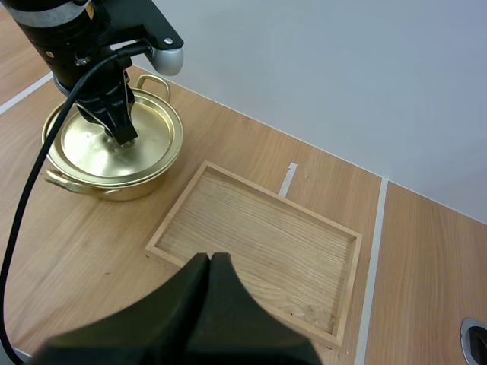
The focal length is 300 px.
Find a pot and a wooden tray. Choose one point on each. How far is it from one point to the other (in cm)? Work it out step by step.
Pot: at (93, 166), depth ≈ 34.8 cm
Wooden tray: at (294, 258), depth ≈ 40.6 cm
Gap across the image ≈ 27.7 cm
Depth gap = 40.6 − 34.8 = 5.8 cm
Total distance = √(gap across the image² + depth gap²) = √(27.7² + 5.8²) = 28.3 cm
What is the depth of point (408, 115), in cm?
42.2
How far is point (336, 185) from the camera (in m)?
0.501
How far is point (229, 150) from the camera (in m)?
0.494
